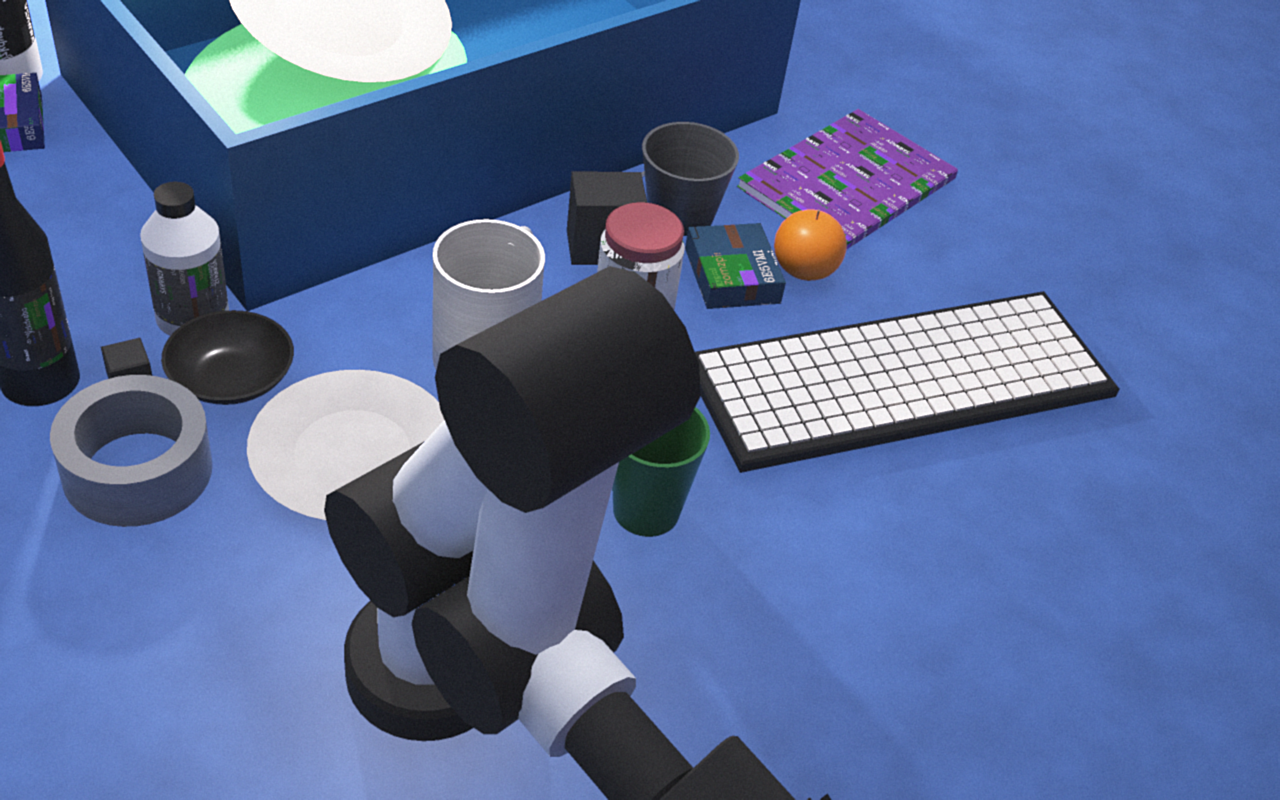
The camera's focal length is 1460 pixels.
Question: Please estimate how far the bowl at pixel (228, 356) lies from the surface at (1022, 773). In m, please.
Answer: 0.69 m

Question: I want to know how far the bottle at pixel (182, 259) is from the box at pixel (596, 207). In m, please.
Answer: 0.35 m

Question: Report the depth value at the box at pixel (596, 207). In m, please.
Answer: 1.28 m

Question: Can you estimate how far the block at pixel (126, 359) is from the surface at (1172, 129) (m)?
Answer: 1.10 m

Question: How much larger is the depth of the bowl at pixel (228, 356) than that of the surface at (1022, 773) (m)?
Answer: 0.19 m

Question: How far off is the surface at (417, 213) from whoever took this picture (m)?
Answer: 1.29 m

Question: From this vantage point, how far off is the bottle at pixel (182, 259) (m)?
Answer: 1.15 m

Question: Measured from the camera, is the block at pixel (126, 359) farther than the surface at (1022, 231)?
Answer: no

